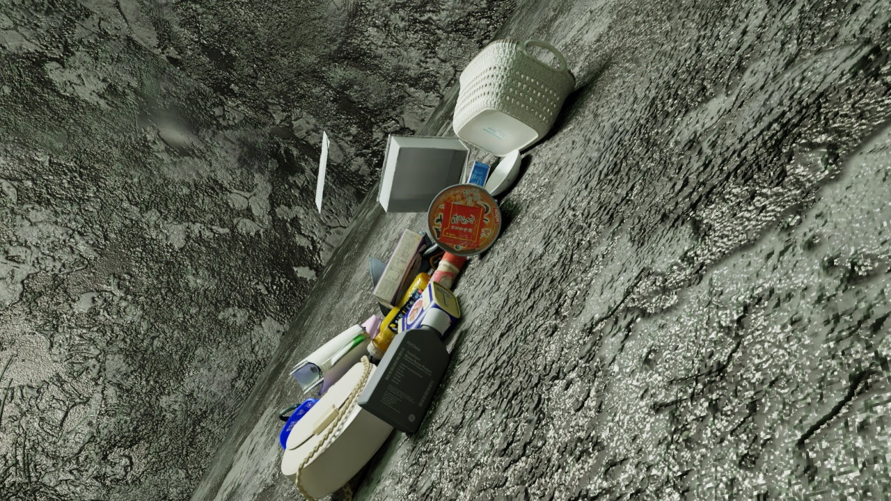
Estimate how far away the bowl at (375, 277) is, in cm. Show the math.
Edges: (377, 258), (382, 315)
True size ≈ 12.8 cm
Size in pixels = √((382 - 377)² + (315 - 258)²) = 57 px
Focal length ≈ 640 px
Distance = focal length × true size / size in pixels = 640 × 12.8 / 57 = 143.7 cm
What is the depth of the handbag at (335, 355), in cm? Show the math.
Edges: (300, 386), (367, 332)
True size ≈ 16.7 cm
Size in pixels = √((367 - 300)² + (386 - 332)²) = 86 px
Distance = focal length × true size / size in pixels = 640 × 16.7 / 86 = 124.3 cm
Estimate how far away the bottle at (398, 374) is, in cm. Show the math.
Edges: (436, 330), (384, 421)
True size ≈ 14.9 cm
Size in pixels = √((436 - 384)² + (421 - 330)²) = 105 px
Distance = focal length × true size / size in pixels = 640 × 14.9 / 105 = 90.8 cm
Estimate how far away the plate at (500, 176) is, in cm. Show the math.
Edges: (520, 153), (490, 194)
True size ≈ 9.6 cm
Size in pixels = √((520 - 490)² + (194 - 153)²) = 51 px
Distance = focal length × true size / size in pixels = 640 × 9.6 / 51 = 120.5 cm
